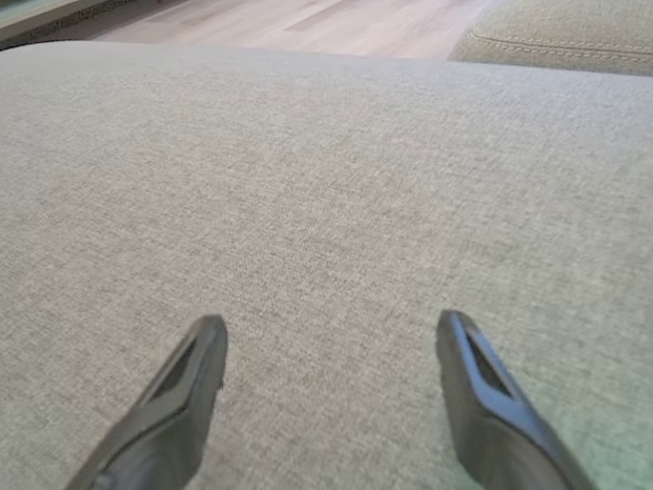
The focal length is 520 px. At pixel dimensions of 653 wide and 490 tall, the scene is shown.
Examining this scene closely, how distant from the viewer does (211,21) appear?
6.504ft

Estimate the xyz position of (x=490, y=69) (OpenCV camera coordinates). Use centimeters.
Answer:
(8.1, -8.6, 26.2)

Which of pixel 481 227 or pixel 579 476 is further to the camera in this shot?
pixel 481 227

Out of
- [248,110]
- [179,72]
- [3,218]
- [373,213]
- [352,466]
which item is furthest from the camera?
[179,72]

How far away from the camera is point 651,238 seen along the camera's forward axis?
13.3 cm

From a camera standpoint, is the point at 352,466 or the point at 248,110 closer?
the point at 352,466

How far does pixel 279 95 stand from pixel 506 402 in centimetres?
20.6

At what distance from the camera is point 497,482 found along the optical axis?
0.236 feet

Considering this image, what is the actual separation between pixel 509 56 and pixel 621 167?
29.8 cm

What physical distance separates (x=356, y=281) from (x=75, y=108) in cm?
21.8

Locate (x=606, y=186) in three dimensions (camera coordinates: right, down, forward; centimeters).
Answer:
(8.3, -1.7, 15.5)

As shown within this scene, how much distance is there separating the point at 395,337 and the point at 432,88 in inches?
6.16

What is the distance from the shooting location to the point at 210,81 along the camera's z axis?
282mm

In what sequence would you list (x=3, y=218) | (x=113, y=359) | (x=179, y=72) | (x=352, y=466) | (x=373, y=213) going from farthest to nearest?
(x=179, y=72) > (x=3, y=218) > (x=373, y=213) > (x=113, y=359) > (x=352, y=466)

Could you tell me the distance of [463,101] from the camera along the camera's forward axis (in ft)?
0.734

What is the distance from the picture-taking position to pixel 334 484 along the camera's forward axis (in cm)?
9.2

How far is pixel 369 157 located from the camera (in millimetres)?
188

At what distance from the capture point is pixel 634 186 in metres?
0.154

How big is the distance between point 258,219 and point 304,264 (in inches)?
1.18

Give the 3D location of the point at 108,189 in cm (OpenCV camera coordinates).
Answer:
(-8.2, -2.1, 19.6)

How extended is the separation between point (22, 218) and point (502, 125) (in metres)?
0.181

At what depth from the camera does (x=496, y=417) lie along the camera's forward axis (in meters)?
0.076

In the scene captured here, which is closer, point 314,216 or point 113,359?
point 113,359
